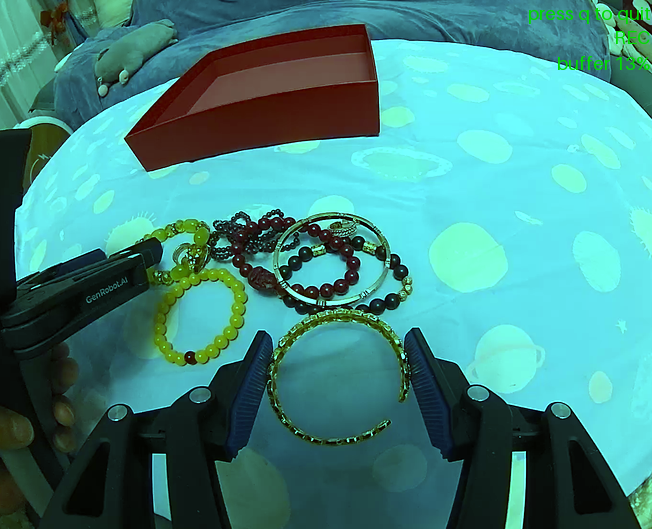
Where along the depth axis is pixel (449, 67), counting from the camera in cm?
approximately 29.7 cm
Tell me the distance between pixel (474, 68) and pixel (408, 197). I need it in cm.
approximately 28.2 cm
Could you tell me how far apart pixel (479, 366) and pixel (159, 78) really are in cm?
approximately 115.6 cm
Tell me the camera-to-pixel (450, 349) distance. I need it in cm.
approximately 13.1 cm
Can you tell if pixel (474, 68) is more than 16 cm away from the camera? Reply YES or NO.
YES
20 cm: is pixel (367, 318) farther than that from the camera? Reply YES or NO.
NO
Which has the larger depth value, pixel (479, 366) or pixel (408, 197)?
pixel (408, 197)
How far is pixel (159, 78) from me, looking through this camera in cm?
approximately 76.3 cm
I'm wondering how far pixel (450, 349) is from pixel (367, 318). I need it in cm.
approximately 4.6 cm
